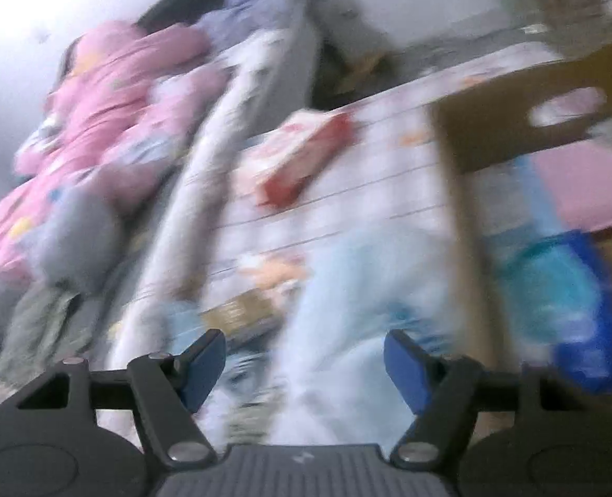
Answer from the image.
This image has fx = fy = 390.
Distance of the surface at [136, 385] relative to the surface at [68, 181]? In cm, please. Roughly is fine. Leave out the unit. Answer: 124
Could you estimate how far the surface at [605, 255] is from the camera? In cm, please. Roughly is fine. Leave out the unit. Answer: 24
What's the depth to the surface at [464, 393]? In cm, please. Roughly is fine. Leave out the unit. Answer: 7
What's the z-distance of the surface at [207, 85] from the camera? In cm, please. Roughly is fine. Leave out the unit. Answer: 102
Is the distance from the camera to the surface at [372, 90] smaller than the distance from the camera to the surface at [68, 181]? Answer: No
